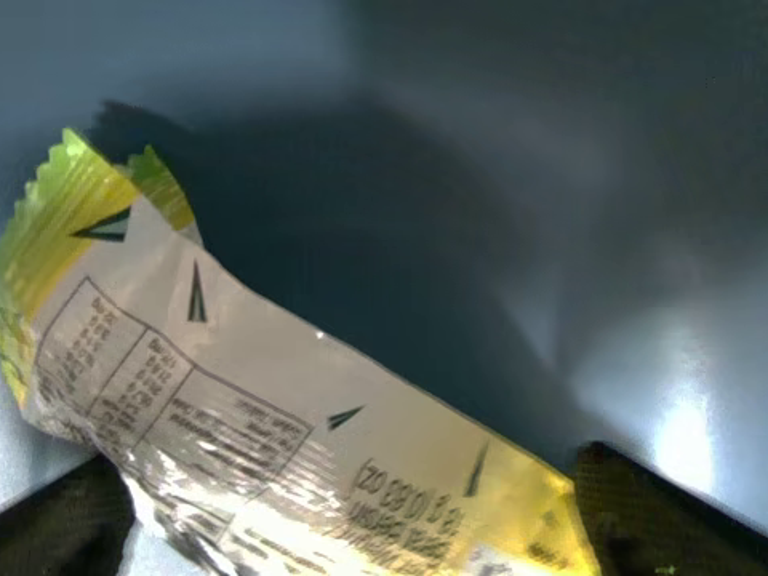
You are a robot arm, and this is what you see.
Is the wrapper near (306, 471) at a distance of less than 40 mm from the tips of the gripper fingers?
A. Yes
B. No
A.
